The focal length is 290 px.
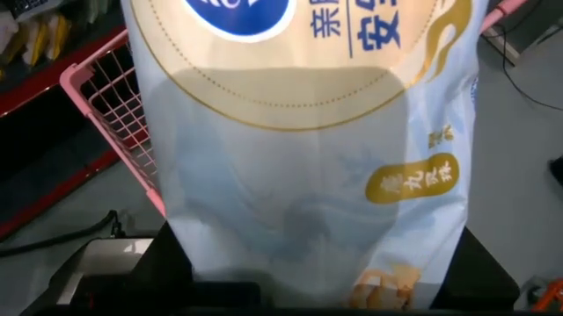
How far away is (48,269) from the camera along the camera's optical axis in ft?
3.400

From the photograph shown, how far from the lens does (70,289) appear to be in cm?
82.3

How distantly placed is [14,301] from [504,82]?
2.189 metres

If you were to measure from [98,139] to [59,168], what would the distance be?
16.3 cm

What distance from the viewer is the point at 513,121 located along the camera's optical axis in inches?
52.73

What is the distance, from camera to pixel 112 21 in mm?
706

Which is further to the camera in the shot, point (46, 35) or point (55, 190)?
point (55, 190)

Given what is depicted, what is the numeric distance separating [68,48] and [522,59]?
1.846 meters

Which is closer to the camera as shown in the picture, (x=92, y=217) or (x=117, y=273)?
(x=117, y=273)

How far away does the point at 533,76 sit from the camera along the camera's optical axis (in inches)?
55.02

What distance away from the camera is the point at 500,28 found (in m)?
1.380

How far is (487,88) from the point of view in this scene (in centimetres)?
133.6

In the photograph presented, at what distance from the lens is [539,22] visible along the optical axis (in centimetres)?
144.7

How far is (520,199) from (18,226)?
79.36 inches

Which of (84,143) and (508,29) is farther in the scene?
(508,29)

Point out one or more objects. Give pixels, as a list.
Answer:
- pale printed bag (299, 158)
- pink cart (105, 88)

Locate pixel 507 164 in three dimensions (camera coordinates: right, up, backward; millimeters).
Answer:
(1037, -24, -1305)

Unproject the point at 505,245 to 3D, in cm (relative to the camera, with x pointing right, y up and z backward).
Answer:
(99.0, -37.7, -125.7)
